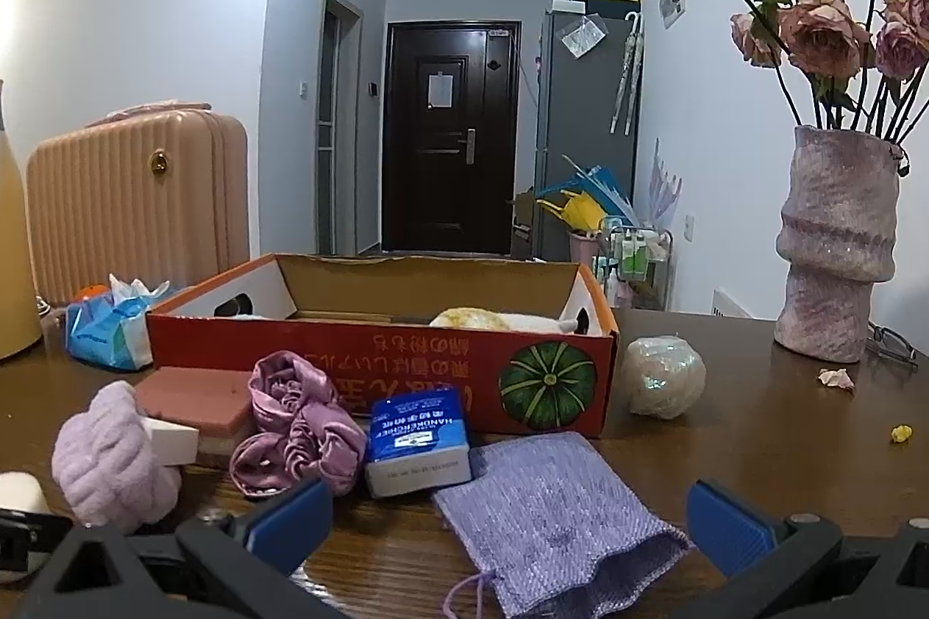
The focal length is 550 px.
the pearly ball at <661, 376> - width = 6 cm
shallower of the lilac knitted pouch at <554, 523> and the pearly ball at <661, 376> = the lilac knitted pouch
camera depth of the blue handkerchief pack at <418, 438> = 27 cm
